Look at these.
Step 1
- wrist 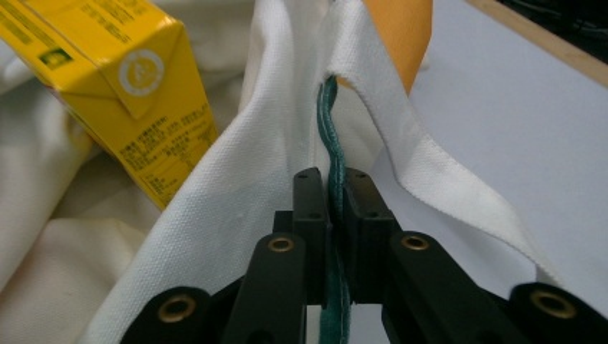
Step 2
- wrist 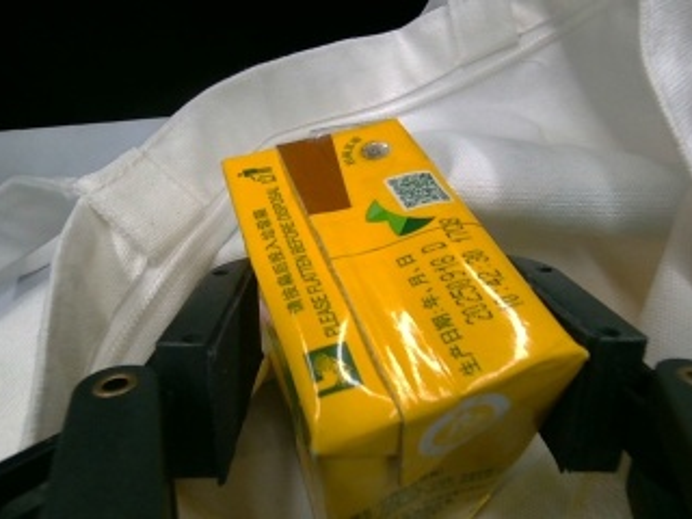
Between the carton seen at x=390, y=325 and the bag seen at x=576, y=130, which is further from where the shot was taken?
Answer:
bag
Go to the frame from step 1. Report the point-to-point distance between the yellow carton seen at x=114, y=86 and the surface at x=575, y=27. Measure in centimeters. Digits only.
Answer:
182.9
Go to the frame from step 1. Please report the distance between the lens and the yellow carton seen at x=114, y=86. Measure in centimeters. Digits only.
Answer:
9.0
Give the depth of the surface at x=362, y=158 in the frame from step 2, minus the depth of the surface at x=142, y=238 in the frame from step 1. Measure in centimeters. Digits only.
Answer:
-6.6
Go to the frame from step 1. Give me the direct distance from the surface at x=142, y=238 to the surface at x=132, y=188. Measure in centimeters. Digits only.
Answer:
4.6
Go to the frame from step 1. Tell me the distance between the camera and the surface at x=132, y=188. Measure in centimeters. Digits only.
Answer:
17.9
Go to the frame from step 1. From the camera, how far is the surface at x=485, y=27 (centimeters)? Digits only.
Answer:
27.2
